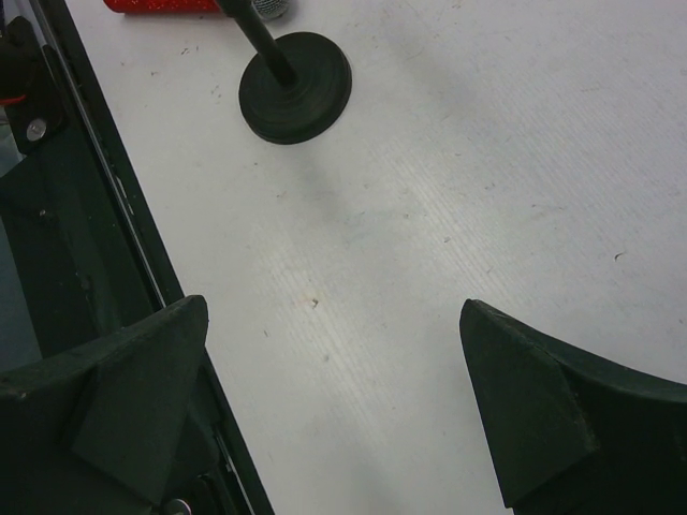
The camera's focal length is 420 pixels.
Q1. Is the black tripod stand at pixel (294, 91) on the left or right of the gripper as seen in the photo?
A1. left

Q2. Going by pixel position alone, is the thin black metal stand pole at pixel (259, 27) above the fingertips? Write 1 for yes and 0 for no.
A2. 1

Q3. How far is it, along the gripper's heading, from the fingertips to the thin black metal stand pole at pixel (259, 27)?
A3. 253 millimeters

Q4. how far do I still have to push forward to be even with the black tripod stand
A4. 275 millimeters

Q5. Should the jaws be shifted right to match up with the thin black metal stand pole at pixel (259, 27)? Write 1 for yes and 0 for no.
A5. 0

